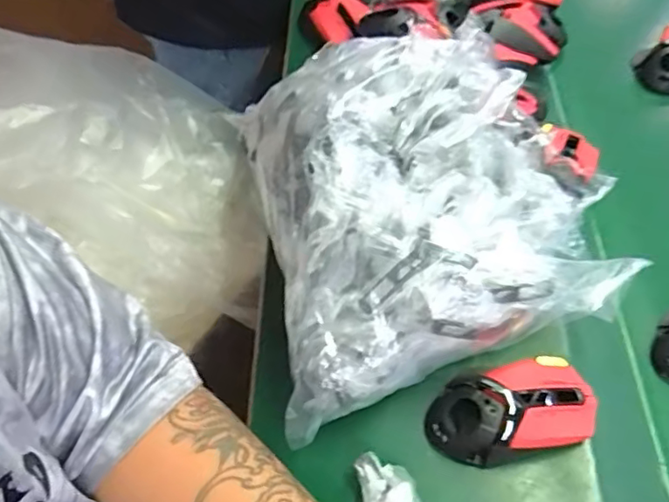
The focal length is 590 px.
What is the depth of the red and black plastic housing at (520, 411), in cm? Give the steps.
Edges: (425, 436), (593, 392)
Physical size: about 12.7 cm
Apparent size = sqrt((593 - 425)^2 + (436 - 392)^2) = 174 px
Depth = focal length * physical size / apparent size = 590 * 12.7 / 174 = 43.1 cm
